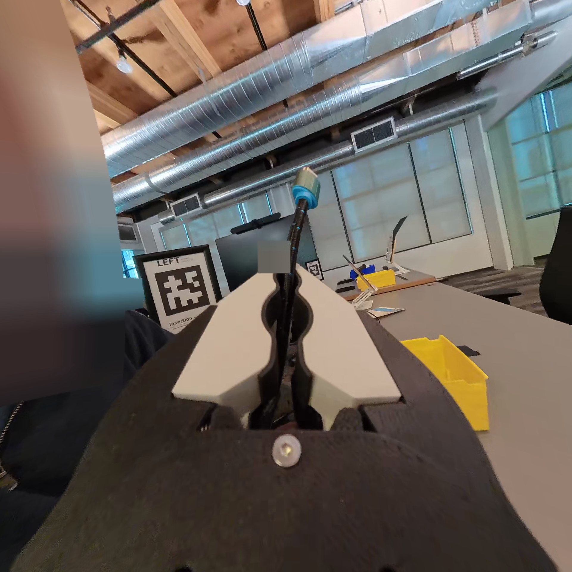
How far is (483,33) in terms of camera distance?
247.1cm

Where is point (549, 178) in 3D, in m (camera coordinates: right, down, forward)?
(4.544, -1.852, 4.138)

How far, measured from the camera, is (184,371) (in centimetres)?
7.0

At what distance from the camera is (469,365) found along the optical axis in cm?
44.8

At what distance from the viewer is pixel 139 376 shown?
6.8 centimetres

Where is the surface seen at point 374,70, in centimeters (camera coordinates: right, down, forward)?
(99.7, -241.4, 269.1)

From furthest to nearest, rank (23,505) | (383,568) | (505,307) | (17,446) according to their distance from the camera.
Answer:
(505,307) > (17,446) > (23,505) > (383,568)

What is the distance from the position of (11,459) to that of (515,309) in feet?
4.311

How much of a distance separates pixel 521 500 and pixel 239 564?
0.465 m

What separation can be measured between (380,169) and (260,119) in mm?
2840

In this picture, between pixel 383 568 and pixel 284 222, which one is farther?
pixel 284 222

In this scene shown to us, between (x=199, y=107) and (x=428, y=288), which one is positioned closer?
(x=428, y=288)

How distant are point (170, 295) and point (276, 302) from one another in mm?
823

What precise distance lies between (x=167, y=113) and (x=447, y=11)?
2.742 m

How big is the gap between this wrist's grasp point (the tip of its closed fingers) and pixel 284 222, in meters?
3.888

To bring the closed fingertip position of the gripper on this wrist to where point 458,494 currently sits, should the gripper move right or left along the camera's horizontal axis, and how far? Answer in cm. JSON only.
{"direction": "right", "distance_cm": 3.1}

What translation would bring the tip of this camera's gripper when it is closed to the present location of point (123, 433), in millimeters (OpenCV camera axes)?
(-38, 49, -97)

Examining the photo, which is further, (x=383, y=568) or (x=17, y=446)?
(x=17, y=446)

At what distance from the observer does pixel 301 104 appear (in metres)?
2.925

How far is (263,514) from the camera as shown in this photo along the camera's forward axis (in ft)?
0.136

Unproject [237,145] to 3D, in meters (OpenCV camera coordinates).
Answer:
(-0.652, -1.884, 3.212)

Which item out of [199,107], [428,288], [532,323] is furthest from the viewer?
[199,107]

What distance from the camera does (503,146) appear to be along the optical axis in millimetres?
4048

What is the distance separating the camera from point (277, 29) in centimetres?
247.9

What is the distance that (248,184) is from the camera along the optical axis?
15.297 ft

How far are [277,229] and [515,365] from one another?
11.865 feet

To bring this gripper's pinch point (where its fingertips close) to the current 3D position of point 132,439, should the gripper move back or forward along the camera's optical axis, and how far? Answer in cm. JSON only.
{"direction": "back", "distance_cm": 9.8}
